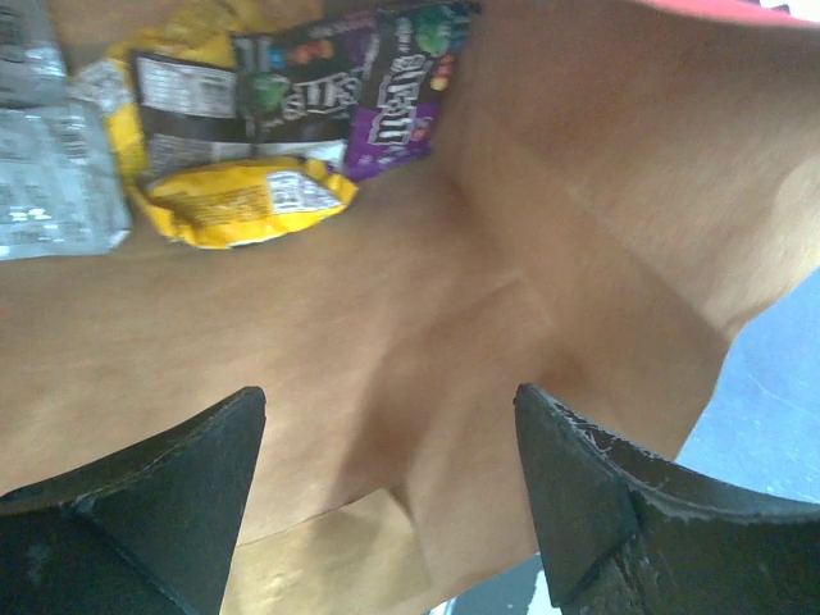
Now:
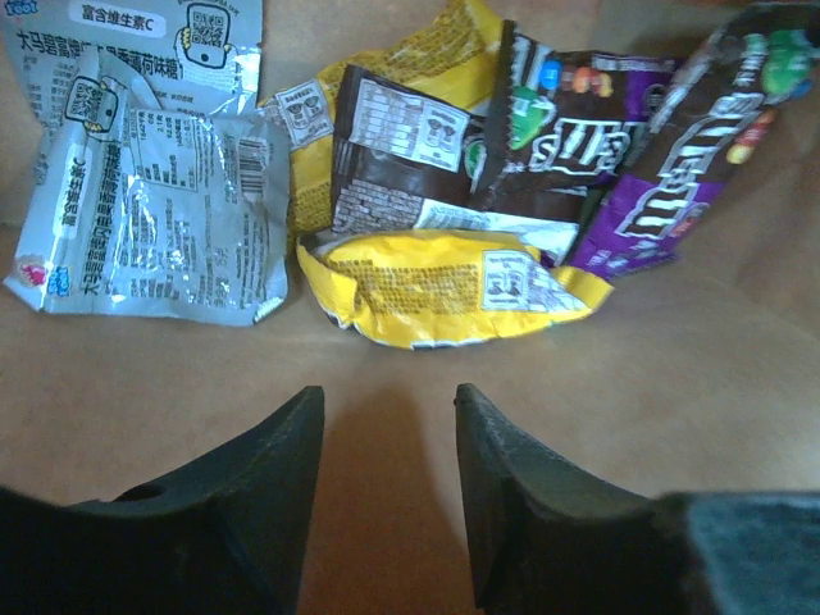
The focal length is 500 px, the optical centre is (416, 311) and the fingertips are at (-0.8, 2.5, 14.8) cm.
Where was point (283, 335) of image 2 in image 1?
[136, 253]
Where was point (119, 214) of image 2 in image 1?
out of view
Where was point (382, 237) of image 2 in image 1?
[189, 173]
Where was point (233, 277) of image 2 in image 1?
[86, 220]
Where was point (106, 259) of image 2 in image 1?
out of view
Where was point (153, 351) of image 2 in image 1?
[39, 281]
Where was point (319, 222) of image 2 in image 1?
[143, 166]
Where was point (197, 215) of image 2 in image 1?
[43, 180]
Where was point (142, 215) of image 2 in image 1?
[3, 186]
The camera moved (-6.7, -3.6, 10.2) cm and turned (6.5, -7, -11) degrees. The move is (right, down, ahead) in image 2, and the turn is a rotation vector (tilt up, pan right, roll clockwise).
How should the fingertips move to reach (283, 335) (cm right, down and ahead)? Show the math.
In image 1: (136, 253)
Lens distortion: small
With the camera's turn undone = (136, 253) rotated by (-6.5, 7, 11) degrees = (223, 268)
Shift in y = 268 - 335 = -67 px
Pixels from centre = 268 - 311 = -43 px
Depth = (focal length * move down - pixels from centre * move ahead) / shift = (500 * (-3.6) - (-43) * 10.2) / (-67) = (-1800 - (-438.6)) / (-67) = -1361.4 / (-67) = 20.3 cm
Right of the camera = (x - centre x) * depth / focal length = (283 - 416) * 20.3 / 500 = -5.4 cm
Down from the camera = (y - centre y) * depth / focal length = (335 - 311) * 20.3 / 500 = 1.0 cm
Offset = (right, down, depth) - fingertips = (-5.4, 1.0, 20.3) - (-0.8, 2.5, 14.8) = (-4.6, -1.5, 5.5) cm
Would the fingertips close on that exact spot? no
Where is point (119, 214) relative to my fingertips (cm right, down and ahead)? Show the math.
In image 1: out of view, so can't triangulate
Estimated depth ≈ 19.8 cm
Right of the camera ≈ -11.9 cm
Down from the camera ≈ -3.9 cm
Offset = (right, down, depth) - fingertips = (-11.9, -3.9, 19.8) - (-0.8, 2.5, 14.8) = (-11.1, -6.4, 5.0) cm
Would the fingertips close on that exact spot? no
